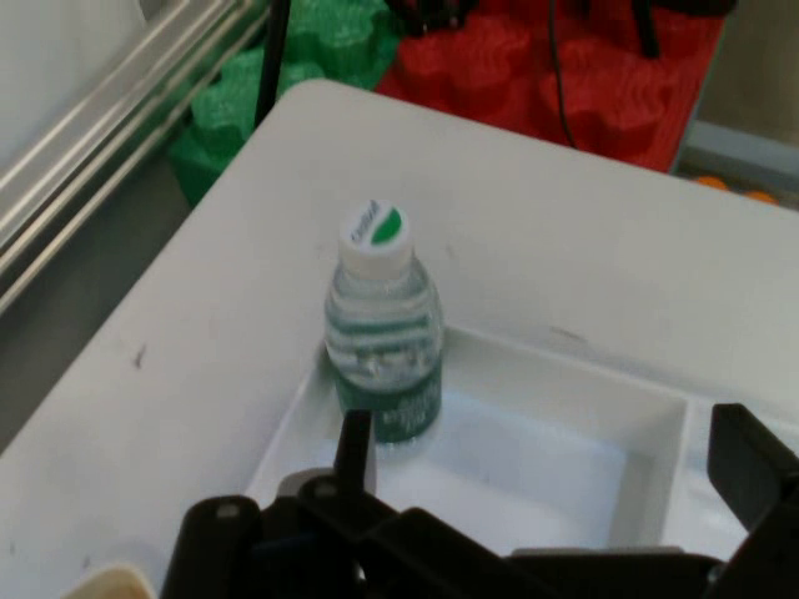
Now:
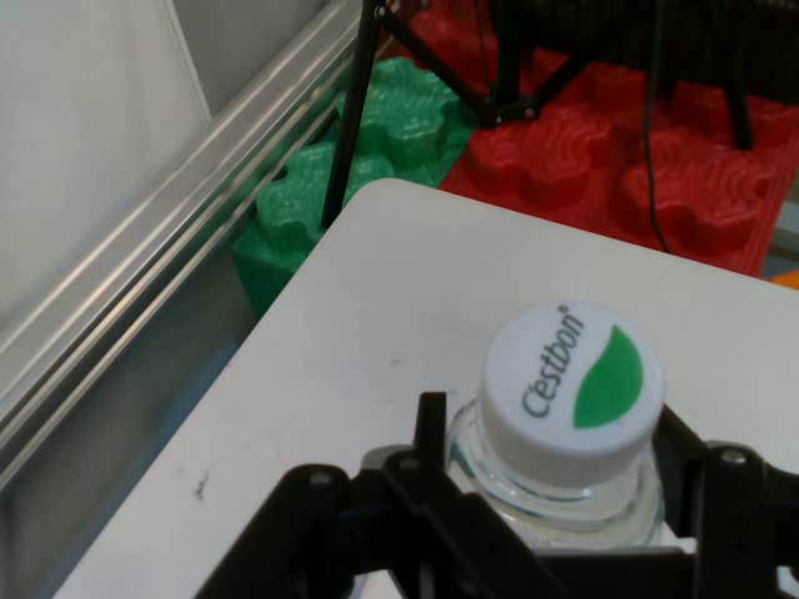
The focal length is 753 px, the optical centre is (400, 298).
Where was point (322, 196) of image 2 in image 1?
[255, 100]
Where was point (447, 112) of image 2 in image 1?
[377, 21]
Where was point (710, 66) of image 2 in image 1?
out of view
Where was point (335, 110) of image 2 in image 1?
[267, 19]
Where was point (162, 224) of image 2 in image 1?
[99, 123]
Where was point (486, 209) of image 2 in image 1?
[408, 109]
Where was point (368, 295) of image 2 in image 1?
[296, 187]
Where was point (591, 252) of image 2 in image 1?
[502, 148]
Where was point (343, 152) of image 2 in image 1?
[272, 53]
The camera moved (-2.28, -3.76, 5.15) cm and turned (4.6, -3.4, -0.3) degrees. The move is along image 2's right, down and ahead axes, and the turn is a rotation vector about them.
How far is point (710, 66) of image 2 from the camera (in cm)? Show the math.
In image 1: out of view, so can't triangulate
Depth by eye: about 71.6 cm
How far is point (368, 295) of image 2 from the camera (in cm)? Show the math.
In image 1: (296, 187)
Lens distortion: small
Corrected for the turn = (296, 187) rotated by (-4.6, 3.4, 0.3) degrees = (342, 248)
Disparity in y = 248 - 295 = -47 px
Pixels from centre = 248 - 298 = -50 px
Depth = (focal length * move down - pixels from centre * move ahead) / disparity = (753 * (-3.76) - (-50) * 5.15) / (-47) = (-2831.28 - (-257.5)) / (-47) = -2573.78 / (-47) = 54.8 cm
